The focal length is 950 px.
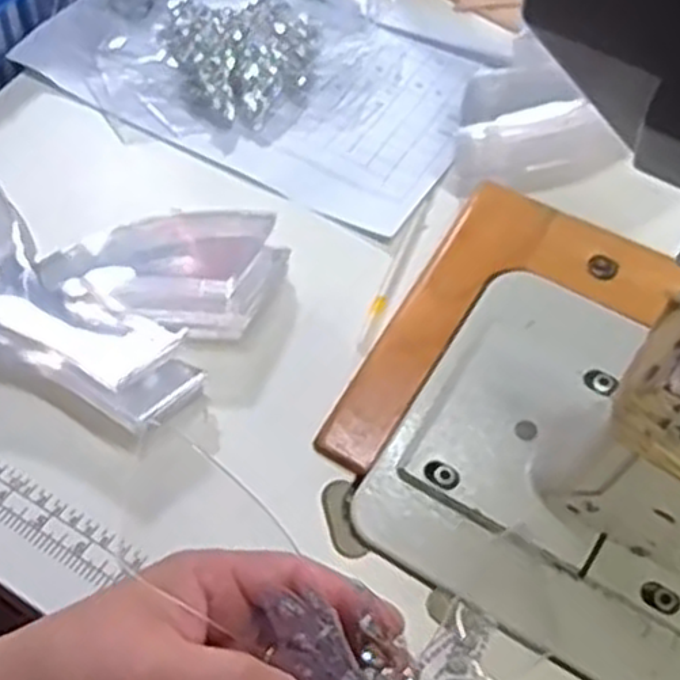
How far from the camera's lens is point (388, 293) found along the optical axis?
0.55 metres

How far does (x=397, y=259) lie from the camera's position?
56.3cm

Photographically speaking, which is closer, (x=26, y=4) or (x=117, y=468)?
(x=117, y=468)

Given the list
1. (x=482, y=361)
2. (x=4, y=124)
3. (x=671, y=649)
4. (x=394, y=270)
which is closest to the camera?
(x=671, y=649)

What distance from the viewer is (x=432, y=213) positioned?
0.59m

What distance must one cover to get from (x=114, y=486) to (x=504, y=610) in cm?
20.0

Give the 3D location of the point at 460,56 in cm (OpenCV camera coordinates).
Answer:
(7.9, -18.8, 65.6)

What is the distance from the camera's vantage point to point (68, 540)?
45.9 cm

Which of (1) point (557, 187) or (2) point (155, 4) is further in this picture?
(2) point (155, 4)

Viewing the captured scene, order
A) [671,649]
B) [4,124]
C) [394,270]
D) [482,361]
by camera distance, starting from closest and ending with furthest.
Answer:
[671,649]
[482,361]
[394,270]
[4,124]

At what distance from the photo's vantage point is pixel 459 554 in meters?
0.46

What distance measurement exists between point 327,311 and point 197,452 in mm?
116

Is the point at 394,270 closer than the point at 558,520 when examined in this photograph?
No

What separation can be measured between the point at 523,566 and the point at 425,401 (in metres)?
0.10

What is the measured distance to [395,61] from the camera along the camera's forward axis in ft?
2.15

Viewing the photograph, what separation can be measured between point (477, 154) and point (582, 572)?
0.876 ft

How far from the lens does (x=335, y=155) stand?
1.992 ft

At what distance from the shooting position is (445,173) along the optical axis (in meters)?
0.60

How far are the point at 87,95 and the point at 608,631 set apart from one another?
448 mm

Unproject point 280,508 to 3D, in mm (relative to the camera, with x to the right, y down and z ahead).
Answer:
(-31, 85, 477)

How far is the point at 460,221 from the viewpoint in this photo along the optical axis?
55.4 centimetres

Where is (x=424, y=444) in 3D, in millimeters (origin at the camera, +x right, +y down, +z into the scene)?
(42, 53, 481)

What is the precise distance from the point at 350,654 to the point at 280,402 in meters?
0.21
